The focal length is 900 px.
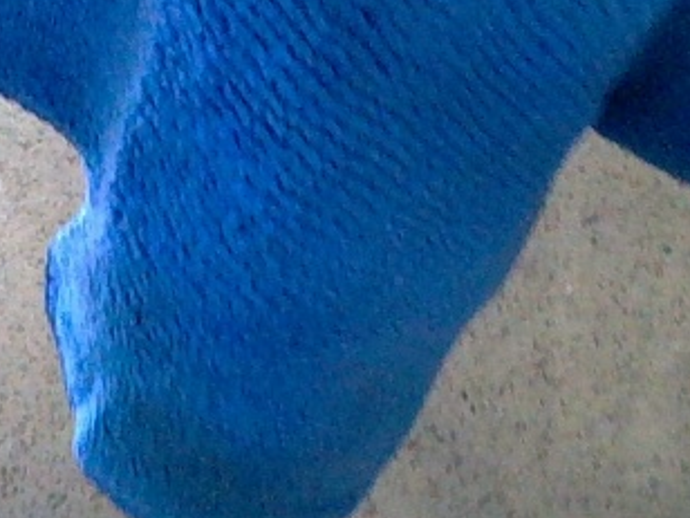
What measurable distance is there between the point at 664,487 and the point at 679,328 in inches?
2.46

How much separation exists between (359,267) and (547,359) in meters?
0.27

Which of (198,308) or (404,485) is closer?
(198,308)

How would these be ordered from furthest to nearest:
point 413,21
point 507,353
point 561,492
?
point 507,353 > point 561,492 > point 413,21

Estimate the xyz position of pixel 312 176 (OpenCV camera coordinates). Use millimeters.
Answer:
(-3, -7, 73)

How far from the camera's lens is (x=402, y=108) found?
7.1cm

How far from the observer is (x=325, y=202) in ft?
0.24

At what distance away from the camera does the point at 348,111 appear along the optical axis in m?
0.07

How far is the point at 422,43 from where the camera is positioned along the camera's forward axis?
0.224 ft

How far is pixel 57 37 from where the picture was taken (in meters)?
0.09

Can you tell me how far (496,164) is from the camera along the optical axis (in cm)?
7.6

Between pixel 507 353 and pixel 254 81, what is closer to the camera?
pixel 254 81

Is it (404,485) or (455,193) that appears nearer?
(455,193)

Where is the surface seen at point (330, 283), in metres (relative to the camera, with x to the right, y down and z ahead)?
(-0.001, 0.002, 0.079)

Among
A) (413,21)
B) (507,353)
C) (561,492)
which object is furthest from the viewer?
(507,353)

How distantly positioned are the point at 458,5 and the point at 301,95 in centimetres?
1.4

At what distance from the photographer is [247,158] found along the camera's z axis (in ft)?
0.24

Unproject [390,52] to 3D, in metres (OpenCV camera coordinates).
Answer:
(0.003, -0.016, 0.068)

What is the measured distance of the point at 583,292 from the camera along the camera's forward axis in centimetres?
34.8

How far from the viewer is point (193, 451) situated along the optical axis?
0.09 meters
